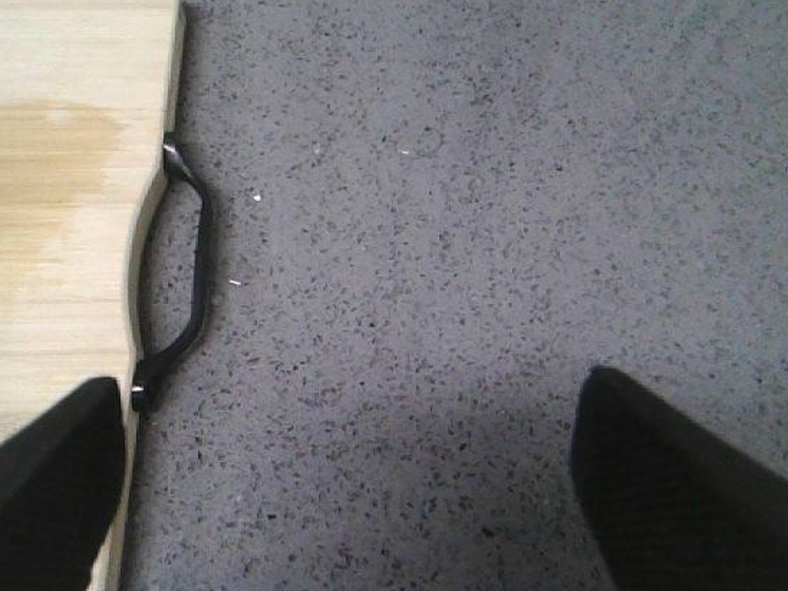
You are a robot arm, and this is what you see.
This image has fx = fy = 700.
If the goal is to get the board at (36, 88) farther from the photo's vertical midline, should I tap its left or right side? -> right
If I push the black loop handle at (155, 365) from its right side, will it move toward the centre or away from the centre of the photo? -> away from the centre
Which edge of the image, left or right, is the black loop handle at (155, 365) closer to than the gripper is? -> left
